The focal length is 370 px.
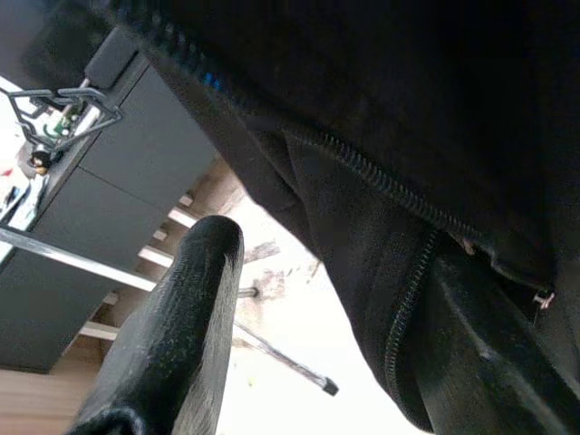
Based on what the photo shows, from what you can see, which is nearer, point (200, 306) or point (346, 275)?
point (200, 306)

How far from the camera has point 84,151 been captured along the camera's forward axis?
91.0cm

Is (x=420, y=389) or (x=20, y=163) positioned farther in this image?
(x=20, y=163)

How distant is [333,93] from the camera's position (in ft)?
0.21

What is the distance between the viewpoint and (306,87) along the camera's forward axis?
64 mm

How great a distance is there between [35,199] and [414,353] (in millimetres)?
1098

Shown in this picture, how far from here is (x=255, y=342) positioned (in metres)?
0.83

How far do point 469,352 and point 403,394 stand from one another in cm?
3.1

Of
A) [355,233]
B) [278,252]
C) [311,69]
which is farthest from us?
[278,252]

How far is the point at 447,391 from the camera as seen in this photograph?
7.1cm

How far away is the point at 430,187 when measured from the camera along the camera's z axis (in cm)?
6.7

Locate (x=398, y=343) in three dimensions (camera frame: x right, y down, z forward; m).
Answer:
(0.024, 0.028, 0.082)

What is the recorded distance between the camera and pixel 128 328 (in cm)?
6.2

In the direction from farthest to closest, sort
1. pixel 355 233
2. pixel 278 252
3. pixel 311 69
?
pixel 278 252, pixel 355 233, pixel 311 69

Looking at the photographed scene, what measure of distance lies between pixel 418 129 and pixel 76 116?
118.3 cm

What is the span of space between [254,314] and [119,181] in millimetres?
502

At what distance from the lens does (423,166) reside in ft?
0.22

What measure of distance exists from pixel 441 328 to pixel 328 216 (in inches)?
1.56

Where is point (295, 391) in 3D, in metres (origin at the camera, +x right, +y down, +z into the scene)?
(0.007, 0.388, 0.820)

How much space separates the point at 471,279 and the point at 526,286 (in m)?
0.02

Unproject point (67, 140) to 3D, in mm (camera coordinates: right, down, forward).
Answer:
(-607, -212, 981)

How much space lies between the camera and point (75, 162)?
2.996ft
